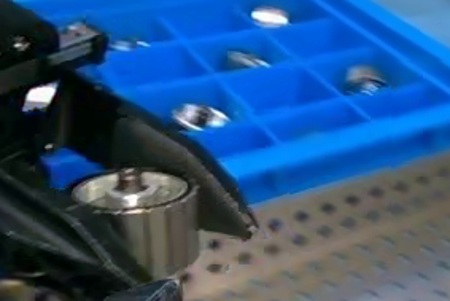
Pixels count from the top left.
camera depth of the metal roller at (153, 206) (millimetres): 164
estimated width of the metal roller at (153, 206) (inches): 1.3
